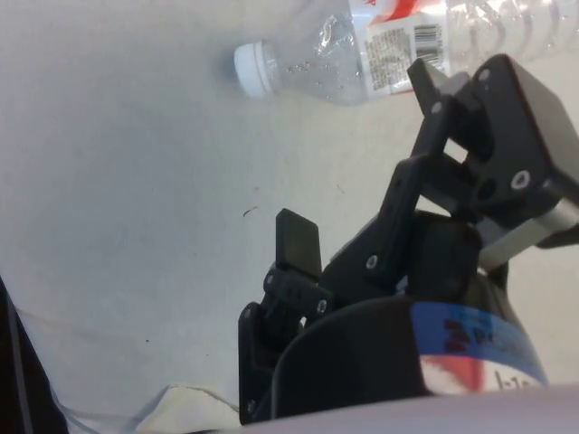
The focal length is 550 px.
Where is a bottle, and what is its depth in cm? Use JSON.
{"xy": [346, 53], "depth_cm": 30.4}
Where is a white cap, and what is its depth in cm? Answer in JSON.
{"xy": [250, 62], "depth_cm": 32.7}
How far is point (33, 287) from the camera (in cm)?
52.3
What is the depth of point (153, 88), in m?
0.382
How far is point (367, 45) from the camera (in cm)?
30.1
